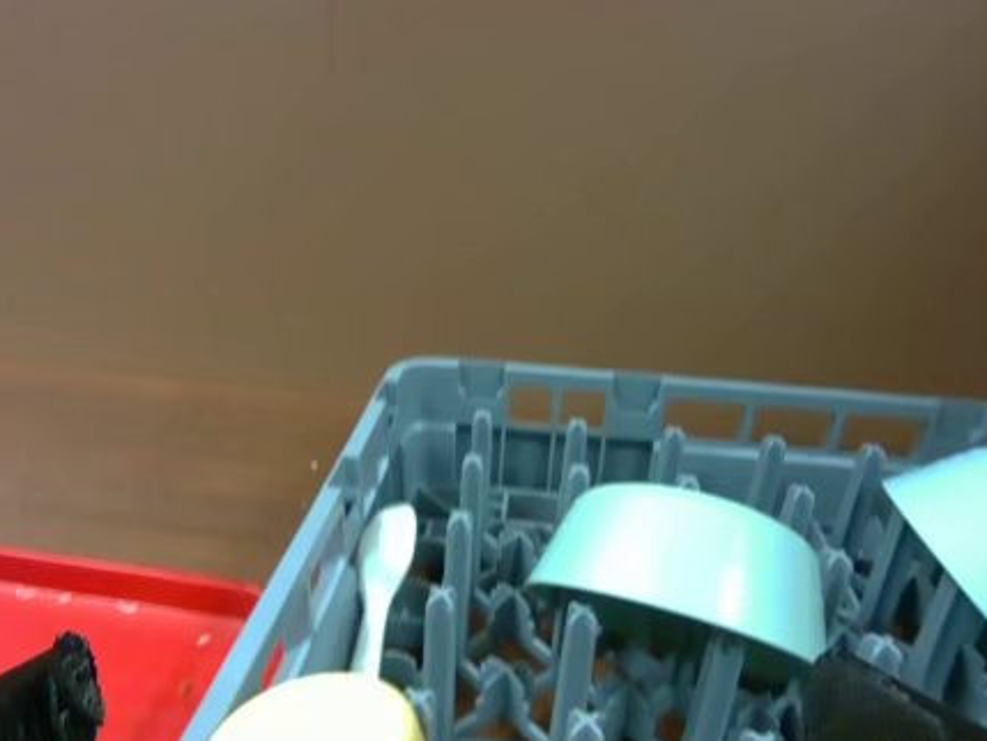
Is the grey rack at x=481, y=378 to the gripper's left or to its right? Horizontally, the grey rack at x=481, y=378 is offset from the gripper to the right.
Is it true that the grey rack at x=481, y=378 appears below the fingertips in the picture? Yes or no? No.
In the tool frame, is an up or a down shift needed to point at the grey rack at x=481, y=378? To aim directly at the grey rack at x=481, y=378, the end effector must shift, in its own frame, down.
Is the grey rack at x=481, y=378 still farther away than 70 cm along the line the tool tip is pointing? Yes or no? no
